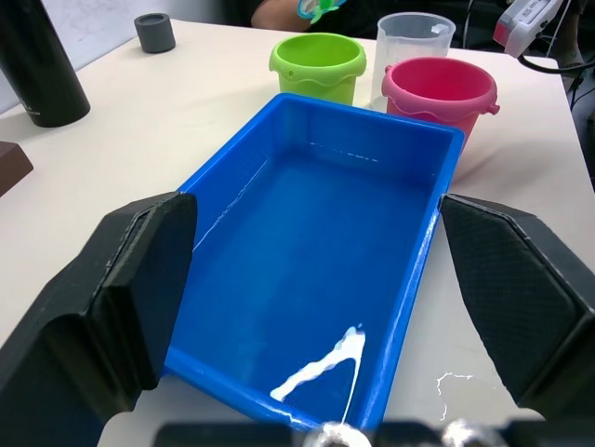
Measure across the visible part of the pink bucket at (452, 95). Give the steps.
Real size ≈ 11.1 cm
Edges: (386, 75), (498, 109)
Size in the image = √((498 − 386)² + (109 − 75)²) = 117 px
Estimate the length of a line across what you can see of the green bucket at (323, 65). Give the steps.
Real size ≈ 10.3 cm
Edges: (271, 55), (362, 73)
Size in the image = √((362 − 271)² + (73 − 55)²) = 93 px
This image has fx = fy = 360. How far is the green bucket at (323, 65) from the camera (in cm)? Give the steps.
Distance = focal length × real size ÷ size in the image = 360 × 10.3 ÷ 93 = 39.9 cm
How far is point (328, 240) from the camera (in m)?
0.293
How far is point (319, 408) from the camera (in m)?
0.202
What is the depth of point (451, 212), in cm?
9.2
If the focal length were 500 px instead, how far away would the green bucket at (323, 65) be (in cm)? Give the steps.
Distance = focal length × real size ÷ size in the image = 500 × 10.3 ÷ 93 = 55.4 cm
